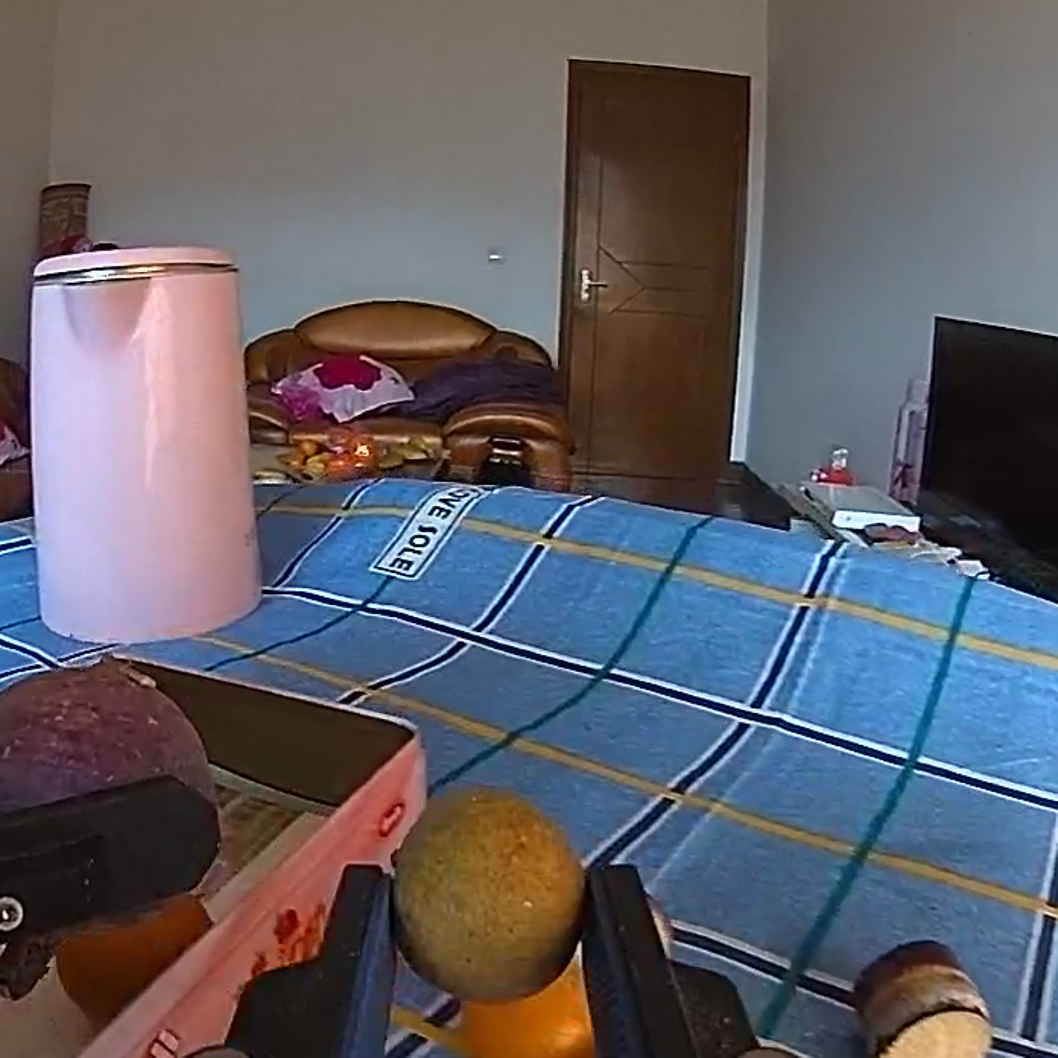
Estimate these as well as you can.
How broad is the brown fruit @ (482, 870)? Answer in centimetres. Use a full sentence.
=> Side to side, the width of the brown fruit @ (482, 870) is about 2.2 centimetres.
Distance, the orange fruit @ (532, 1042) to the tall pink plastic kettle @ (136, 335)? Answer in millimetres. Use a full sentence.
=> From the orange fruit @ (532, 1042) to the tall pink plastic kettle @ (136, 335) it is 394 millimetres.
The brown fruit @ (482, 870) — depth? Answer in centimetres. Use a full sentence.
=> Relative to the camera, the brown fruit @ (482, 870) sits at a depth of 10.9 centimetres.
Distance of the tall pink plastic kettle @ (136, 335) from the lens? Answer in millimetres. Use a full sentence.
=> The z-distance from the camera to the tall pink plastic kettle @ (136, 335) is 441 millimetres.
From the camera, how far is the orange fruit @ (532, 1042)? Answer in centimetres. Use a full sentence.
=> The z-distance from the camera to the orange fruit @ (532, 1042) is 21.3 centimetres.
